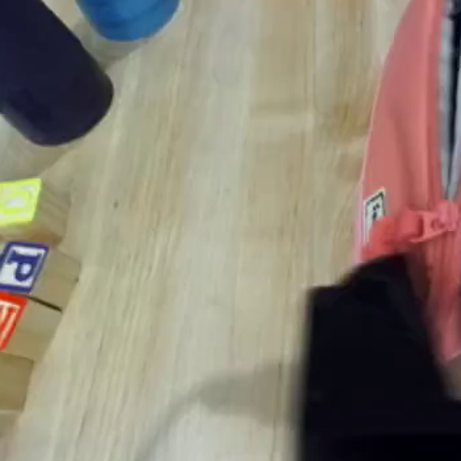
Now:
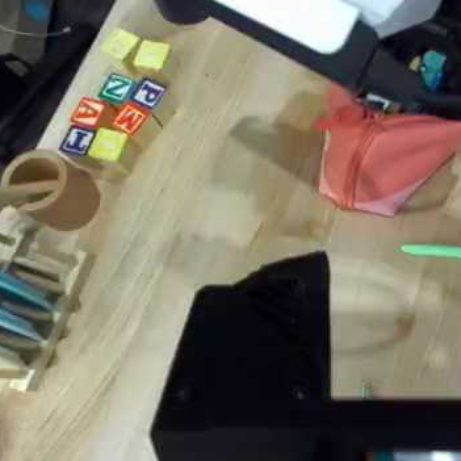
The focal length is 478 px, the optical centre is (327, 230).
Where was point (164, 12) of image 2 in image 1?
[30, 133]
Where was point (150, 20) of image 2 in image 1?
[13, 152]
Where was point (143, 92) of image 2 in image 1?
[11, 267]
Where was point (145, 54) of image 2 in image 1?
[2, 205]
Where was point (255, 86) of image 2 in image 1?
[195, 196]
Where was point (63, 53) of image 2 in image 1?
out of view
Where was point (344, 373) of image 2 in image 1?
out of view
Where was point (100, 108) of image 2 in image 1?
out of view
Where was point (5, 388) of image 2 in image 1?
out of view
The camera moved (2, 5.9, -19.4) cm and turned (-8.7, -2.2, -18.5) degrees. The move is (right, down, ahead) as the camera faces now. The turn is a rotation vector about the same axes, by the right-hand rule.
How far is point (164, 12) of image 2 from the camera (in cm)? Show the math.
Same point in image 1: (30, 133)
Lens distortion: small
Without the rotation = (30, 133) rotated by (8.7, 2.2, 18.5) degrees = (97, -33)
Disparity in x = 97 − 164 = -67 px
Pixels from centre = 97 − 327 = -230 px
Depth = (focal length × move right − pixels from centre × move ahead) ÷ disparity = (478 × 2 − (-230) × (-19.4)) ÷ (-67) = (956 − 4462) ÷ (-67) = -3506 ÷ (-67) = 52.3 cm
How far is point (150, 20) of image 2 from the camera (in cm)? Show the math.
Same point in image 1: (13, 152)
Lens distortion: small
Without the rotation = (13, 152) rotated by (8.7, 2.2, 18.5) degrees = (76, -18)
Disparity in x = 76 − 150 = -74 px
Pixels from centre = 76 − 327 = -251 px
Depth = (focal length × move right − pixels from centre × move ahead) ÷ disparity = (478 × 2 − (-251) × (-19.4)) ÷ (-74) = (956 − 4869.4) ÷ (-74) = -3913.4 ÷ (-74) = 52.9 cm
